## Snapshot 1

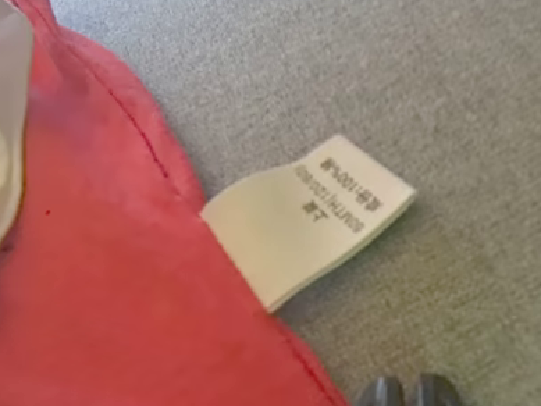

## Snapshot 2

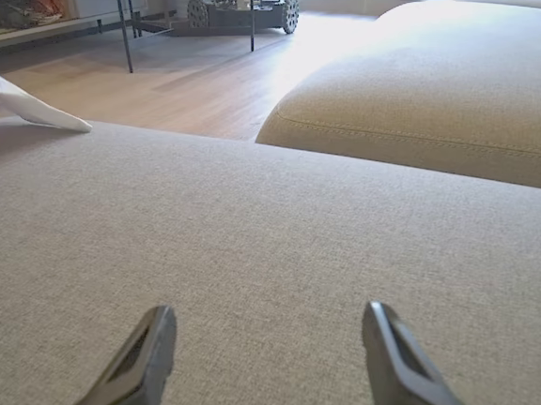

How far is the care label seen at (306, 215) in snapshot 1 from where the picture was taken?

12.2 cm

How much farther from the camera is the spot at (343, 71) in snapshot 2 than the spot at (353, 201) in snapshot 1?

58.0 cm

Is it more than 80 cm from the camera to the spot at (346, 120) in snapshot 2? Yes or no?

no

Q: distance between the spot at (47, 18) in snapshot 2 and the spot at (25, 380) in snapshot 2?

263.7 cm

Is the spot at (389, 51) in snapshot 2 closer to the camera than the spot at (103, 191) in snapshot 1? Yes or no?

no

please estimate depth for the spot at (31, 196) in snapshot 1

15.9 cm

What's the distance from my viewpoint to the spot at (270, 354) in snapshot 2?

17.5 cm

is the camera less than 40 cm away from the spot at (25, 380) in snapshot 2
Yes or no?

yes

